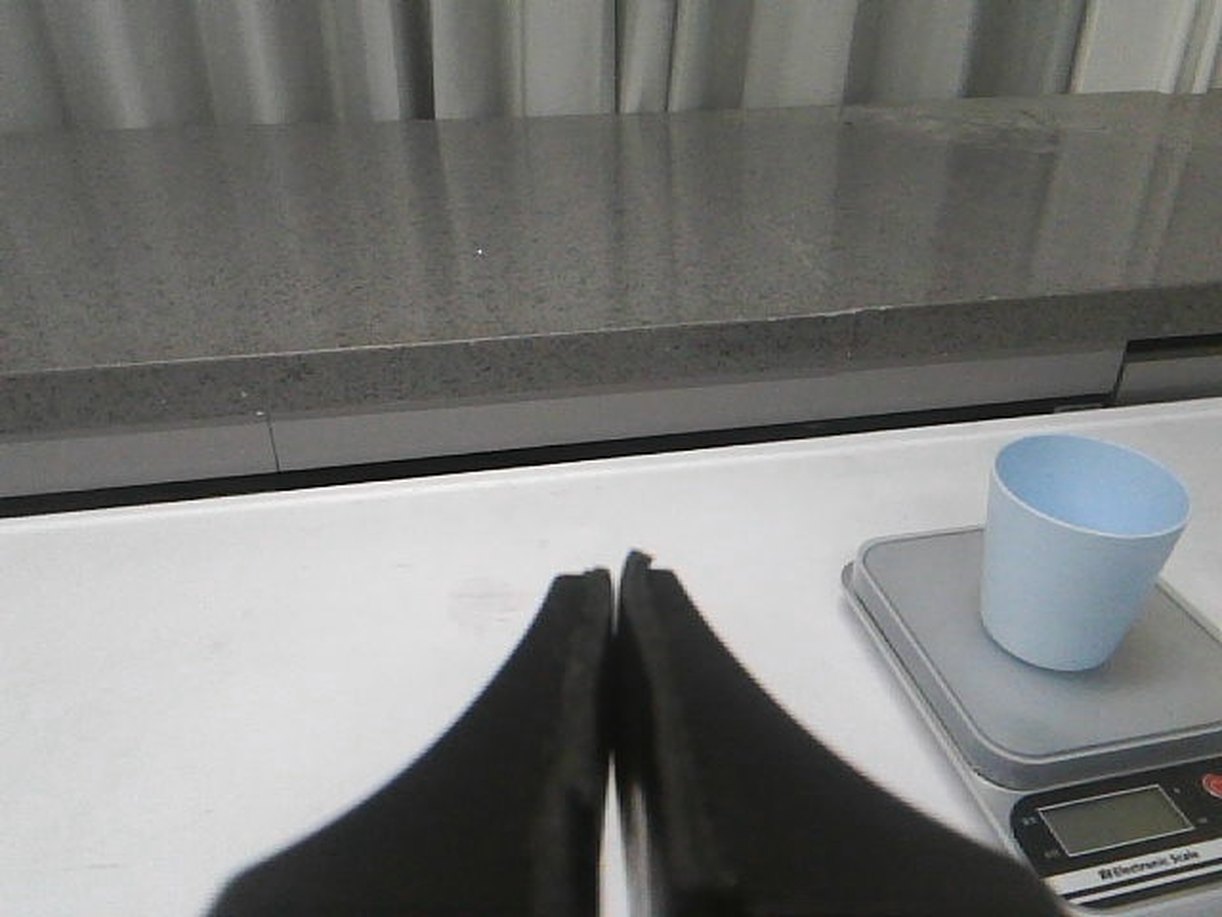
so where's the cup relative to the camera? x, y, z please, in m, axes x right, y up, z backward.
(0.217, -0.039, -0.409)
